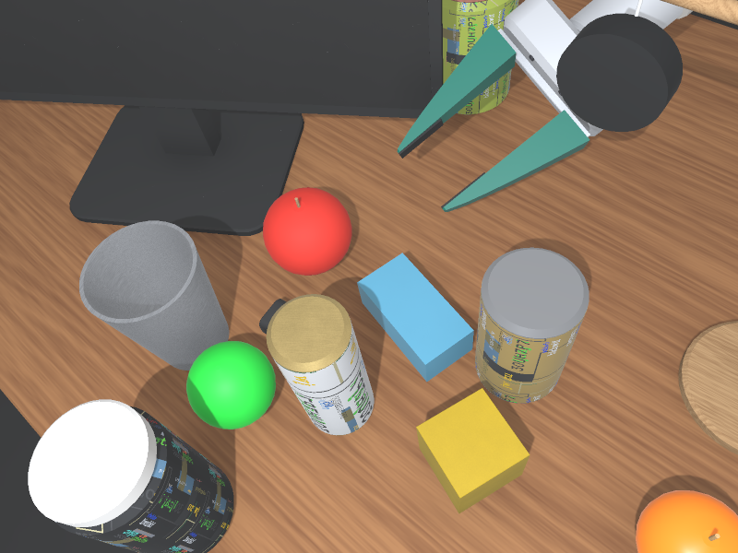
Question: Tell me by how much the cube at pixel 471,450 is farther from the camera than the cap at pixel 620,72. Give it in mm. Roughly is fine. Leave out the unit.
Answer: 99

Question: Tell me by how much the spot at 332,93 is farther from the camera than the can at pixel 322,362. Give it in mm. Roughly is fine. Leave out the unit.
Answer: 154

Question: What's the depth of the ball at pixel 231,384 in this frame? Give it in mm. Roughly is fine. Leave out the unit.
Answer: 429

